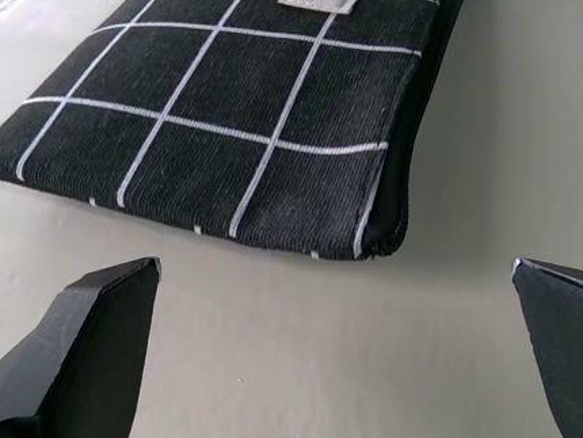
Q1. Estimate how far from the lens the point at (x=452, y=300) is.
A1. 0.145 m.

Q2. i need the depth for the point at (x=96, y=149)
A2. 0.159 m.

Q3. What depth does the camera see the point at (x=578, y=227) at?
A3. 0.157 m.

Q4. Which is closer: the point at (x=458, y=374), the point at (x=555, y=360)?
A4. The point at (x=555, y=360).

